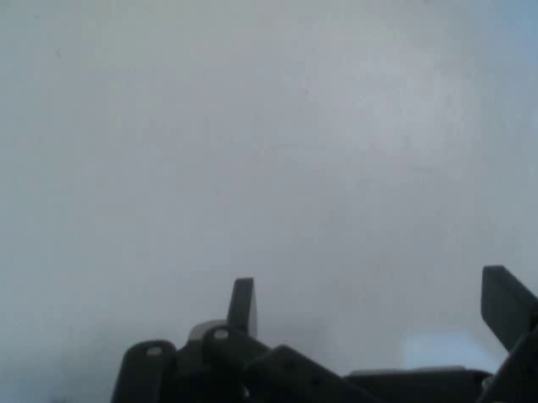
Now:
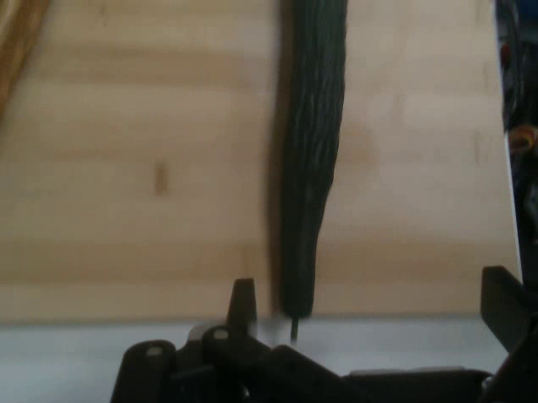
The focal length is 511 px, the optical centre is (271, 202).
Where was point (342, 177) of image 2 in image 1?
out of view
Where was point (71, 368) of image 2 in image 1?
out of view
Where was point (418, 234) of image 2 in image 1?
out of view
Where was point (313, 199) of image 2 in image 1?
out of view
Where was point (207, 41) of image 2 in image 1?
out of view
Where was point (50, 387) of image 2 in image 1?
out of view
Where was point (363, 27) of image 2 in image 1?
out of view
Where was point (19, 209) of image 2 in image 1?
out of view
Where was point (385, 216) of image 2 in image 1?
out of view
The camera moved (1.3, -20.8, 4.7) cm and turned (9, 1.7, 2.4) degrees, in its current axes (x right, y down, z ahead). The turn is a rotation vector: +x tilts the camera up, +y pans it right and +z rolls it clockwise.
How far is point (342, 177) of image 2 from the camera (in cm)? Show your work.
Match in image 1: out of view, so can't triangulate
Depth ≈ 32.4 cm
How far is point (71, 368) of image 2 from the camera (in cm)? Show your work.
Match in image 1: out of view, so can't triangulate
Depth ≈ 28.5 cm
